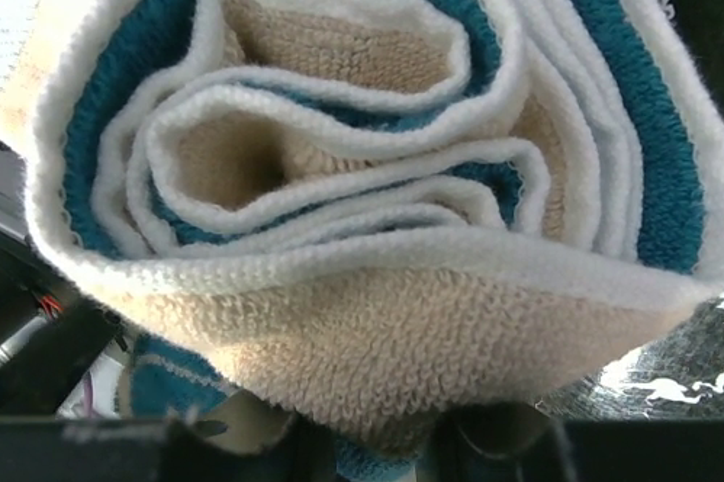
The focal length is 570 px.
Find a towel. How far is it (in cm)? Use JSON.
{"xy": [395, 157], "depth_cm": 7.0}
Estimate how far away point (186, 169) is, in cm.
7.0
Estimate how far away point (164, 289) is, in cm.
6.5
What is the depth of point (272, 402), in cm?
8.3
